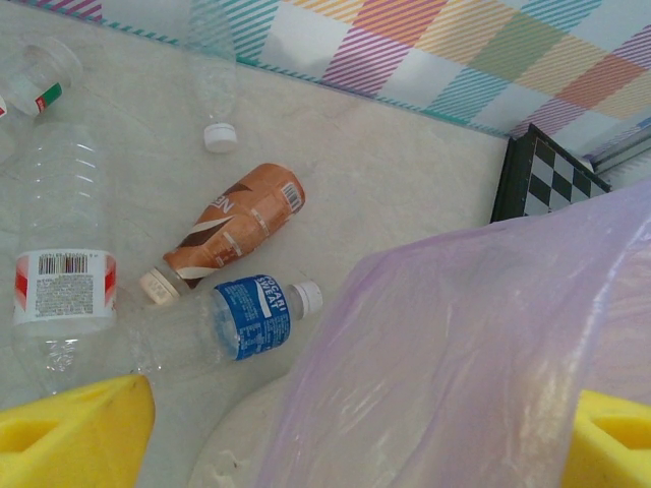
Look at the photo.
### What's the range from the camera to the red-and-white label near <63, 263>? A rough figure will do. Tell me briefly.
About 11 in.

### Tell me: the spot at pixel <66, 412> or the brown bottle near <236, 222>, which is nearer the camera? Tell me briefly.
Going with the spot at pixel <66, 412>.

### Identify the one closer to the camera: the blue-labelled bottle near <239, 321> or the spot at pixel <328, 225>. Tell me briefly.
The blue-labelled bottle near <239, 321>, it seems.

### Find the distance between the spot at pixel <289, 224> and the camera. A rough figure will do. Tell me briefly.
Approximately 17 in.

### From where this photo was taken, how far away is the spot at pixel <216, 388>? A rough figure will do. Tell me briefly.
That's 13 in.

### Work out how far the spot at pixel <307, 294> is from the camera's viewpoint. A rough figure will do. Tell me briefly.
The camera is 14 in from the spot at pixel <307, 294>.

### Between the spot at pixel <288, 297> and the spot at pixel <67, 421>, what's closest to the camera? Tell me briefly.
The spot at pixel <67, 421> is closest.

